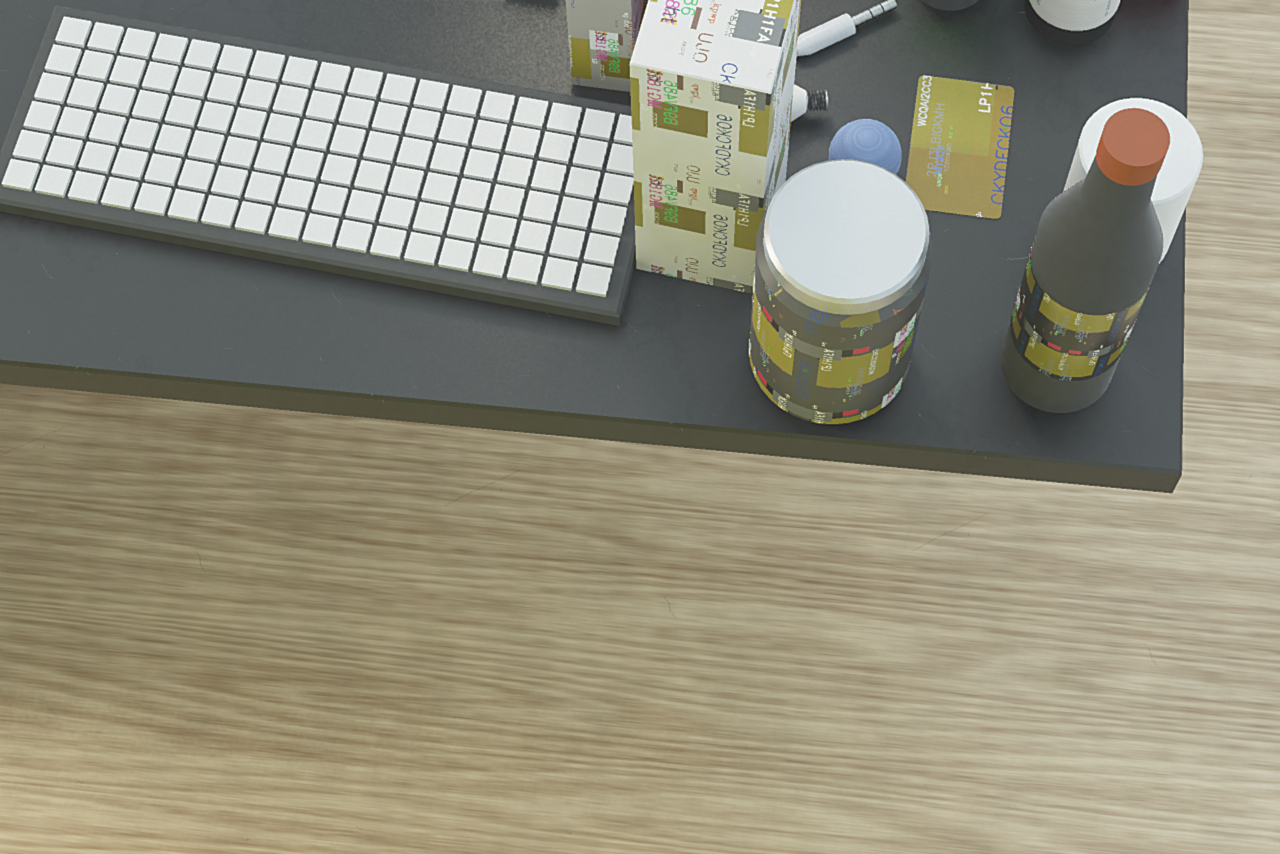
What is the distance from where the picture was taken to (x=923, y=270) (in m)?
1.106

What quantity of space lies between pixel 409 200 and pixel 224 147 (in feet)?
0.362

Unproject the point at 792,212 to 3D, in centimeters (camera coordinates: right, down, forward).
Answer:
(7.3, -10.3, 110.0)

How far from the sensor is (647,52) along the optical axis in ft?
3.487

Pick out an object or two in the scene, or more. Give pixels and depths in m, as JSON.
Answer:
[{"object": "plug", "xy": [839, 28], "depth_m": 1.294}, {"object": "card", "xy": [960, 146], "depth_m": 1.275}]

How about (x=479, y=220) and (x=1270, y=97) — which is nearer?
(x=479, y=220)

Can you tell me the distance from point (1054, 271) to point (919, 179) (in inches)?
7.66

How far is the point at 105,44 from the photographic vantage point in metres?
1.291

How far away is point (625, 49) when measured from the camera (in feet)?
4.112

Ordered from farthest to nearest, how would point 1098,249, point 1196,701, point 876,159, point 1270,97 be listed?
point 1270,97 → point 1196,701 → point 876,159 → point 1098,249

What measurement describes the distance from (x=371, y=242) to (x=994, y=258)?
0.339 m

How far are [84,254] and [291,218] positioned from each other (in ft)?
0.386

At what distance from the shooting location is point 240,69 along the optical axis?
128.3 centimetres

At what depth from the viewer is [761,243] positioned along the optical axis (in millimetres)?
1114

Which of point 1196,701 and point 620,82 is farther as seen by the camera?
point 1196,701

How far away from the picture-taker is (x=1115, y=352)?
115.7 centimetres

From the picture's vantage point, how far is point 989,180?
49.83 inches

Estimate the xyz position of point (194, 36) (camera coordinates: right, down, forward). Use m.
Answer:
(-0.252, -0.221, 1.296)
